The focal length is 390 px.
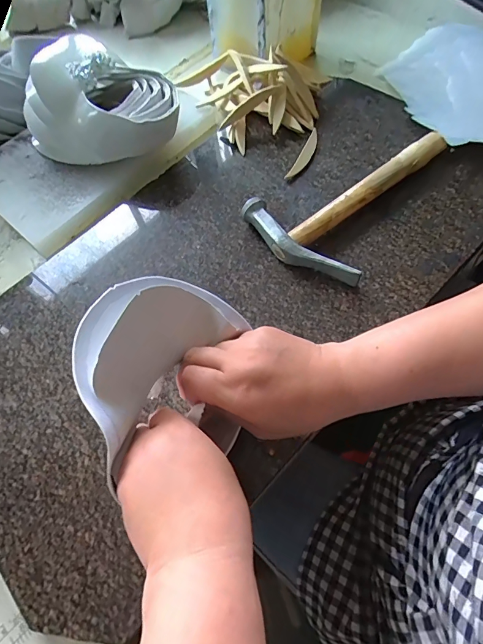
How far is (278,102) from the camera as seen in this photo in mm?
483

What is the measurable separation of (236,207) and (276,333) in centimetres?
21.5

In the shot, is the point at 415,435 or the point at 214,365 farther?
the point at 415,435

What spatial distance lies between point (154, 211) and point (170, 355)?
0.232 m

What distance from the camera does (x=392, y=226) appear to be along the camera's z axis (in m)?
0.410

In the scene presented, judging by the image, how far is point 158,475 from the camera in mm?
221

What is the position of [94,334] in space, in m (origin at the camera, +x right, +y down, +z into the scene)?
(-0.101, 0.009, 0.264)

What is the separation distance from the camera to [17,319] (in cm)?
40.9

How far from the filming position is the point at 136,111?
443mm

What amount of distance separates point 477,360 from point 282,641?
0.963 meters

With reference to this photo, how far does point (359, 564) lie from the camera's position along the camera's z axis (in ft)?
1.303

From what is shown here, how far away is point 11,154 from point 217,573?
0.561 metres

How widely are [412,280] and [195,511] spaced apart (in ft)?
0.967

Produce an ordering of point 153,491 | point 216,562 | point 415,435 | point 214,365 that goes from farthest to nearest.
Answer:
1. point 415,435
2. point 214,365
3. point 153,491
4. point 216,562

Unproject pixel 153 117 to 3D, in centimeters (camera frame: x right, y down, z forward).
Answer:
(-9.8, -22.8, 43.1)

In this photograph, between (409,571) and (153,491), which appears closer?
(153,491)

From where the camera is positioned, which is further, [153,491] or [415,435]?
[415,435]

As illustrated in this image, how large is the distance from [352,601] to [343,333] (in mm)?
271

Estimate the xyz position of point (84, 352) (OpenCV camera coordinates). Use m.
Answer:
(-0.104, 0.020, 0.256)

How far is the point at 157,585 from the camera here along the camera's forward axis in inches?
7.49

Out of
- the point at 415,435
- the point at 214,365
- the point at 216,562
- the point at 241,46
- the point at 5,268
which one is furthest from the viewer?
the point at 241,46

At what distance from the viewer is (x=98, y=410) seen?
24.3 centimetres

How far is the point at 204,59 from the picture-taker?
23.51 inches
